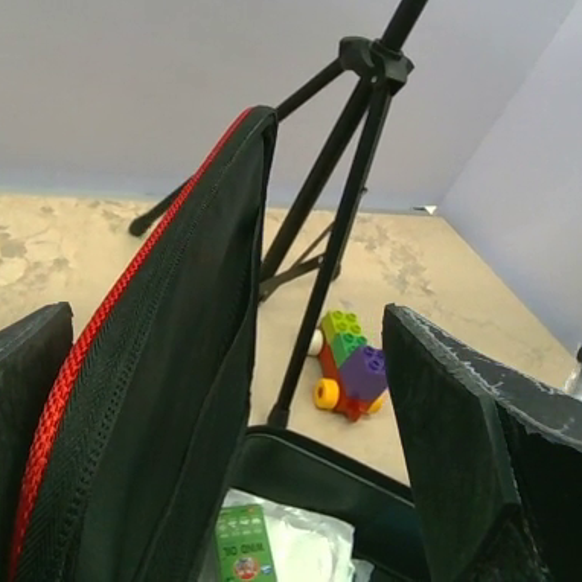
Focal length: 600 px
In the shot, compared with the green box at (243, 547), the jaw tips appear higher.
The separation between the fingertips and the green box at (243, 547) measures 28.8 cm.
